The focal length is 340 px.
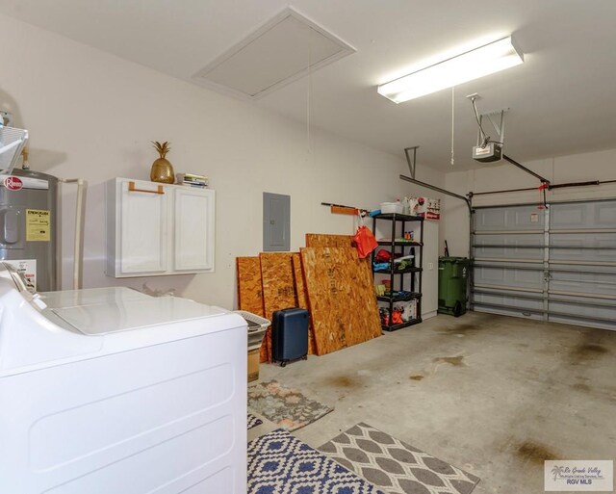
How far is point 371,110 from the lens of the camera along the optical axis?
13.3ft

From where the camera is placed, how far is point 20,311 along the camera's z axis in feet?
3.05

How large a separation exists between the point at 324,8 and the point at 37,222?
2.35 meters

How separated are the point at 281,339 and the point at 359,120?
9.48 ft

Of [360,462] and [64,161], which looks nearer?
[360,462]

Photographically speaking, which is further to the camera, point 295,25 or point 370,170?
point 370,170

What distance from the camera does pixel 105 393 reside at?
1.03 metres

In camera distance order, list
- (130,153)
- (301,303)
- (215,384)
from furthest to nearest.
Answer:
1. (301,303)
2. (130,153)
3. (215,384)

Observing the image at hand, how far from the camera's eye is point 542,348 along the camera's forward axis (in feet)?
15.1

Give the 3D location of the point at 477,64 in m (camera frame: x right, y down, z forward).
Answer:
(1.40, -1.51, 2.83)

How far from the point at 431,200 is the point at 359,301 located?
257cm

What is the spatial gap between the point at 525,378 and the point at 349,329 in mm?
2016

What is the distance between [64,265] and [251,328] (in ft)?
5.34

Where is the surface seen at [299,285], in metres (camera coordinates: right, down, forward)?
(-0.10, 0.49, 4.33)

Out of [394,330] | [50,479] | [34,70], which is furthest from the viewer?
[394,330]

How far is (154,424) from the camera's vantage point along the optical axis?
1.15 m

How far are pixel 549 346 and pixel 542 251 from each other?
7.57 feet

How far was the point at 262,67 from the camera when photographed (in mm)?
3068

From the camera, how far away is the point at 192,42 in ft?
8.95

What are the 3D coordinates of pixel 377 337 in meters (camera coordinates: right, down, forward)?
(1.01, 1.32, 4.99)

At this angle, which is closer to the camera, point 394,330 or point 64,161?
point 64,161

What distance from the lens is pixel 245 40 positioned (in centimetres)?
264

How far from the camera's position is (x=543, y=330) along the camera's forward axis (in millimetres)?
5547
